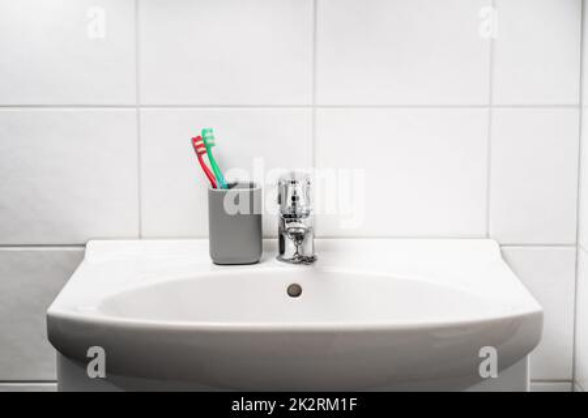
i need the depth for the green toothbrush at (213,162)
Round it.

151 cm.

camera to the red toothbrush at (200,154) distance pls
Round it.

151 cm.

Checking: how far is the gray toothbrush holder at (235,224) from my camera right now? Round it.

148 cm.

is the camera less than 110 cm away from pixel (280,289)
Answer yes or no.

No.

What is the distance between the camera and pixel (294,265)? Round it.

150 cm.

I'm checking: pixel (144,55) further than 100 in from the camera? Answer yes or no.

No.

